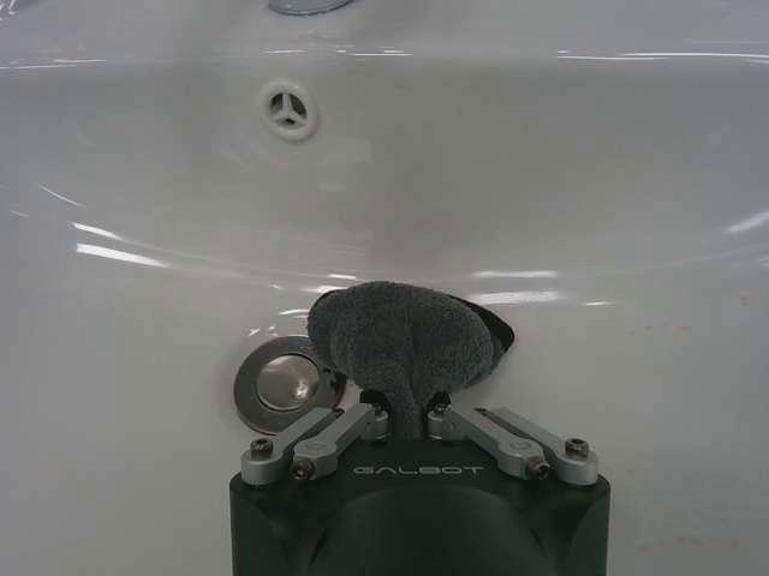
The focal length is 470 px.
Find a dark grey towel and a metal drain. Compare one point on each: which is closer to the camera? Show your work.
Dark grey towel: at (410, 342), depth: about 17.5 cm
Metal drain: at (290, 113), depth: about 22.0 cm
Comparison: 17.5 < 22.0
Closer: dark grey towel
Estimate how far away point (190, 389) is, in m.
0.256
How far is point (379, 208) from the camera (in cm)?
24.1
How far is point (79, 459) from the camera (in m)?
0.244
